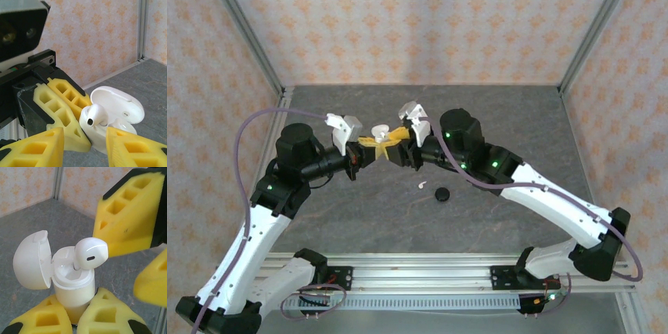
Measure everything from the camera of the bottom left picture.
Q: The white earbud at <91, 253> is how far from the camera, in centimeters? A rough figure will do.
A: 7
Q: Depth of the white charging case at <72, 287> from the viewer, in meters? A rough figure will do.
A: 0.07
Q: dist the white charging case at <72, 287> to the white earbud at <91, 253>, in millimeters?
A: 17
